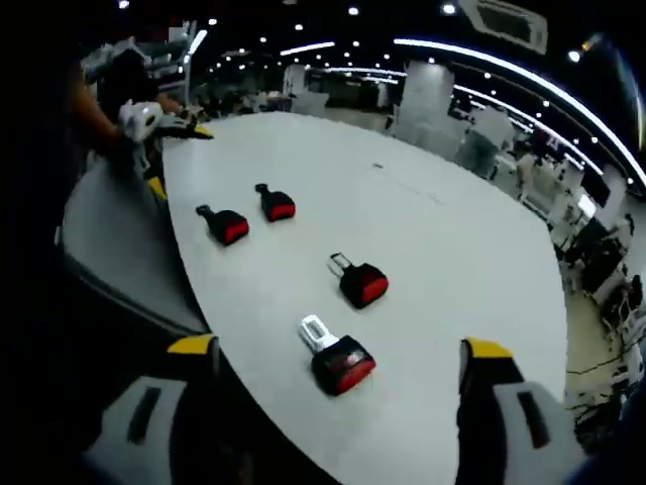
Prompt: The spot at pixel (268,146) or the spot at pixel (434,380), which one's closer?
Response: the spot at pixel (434,380)

Prompt: camera to the spot at pixel (432,184) distance pls
Response: 68.7 centimeters

Prompt: Estimate the distance from the camera to the spot at pixel (314,133).
Response: 90.3 centimeters

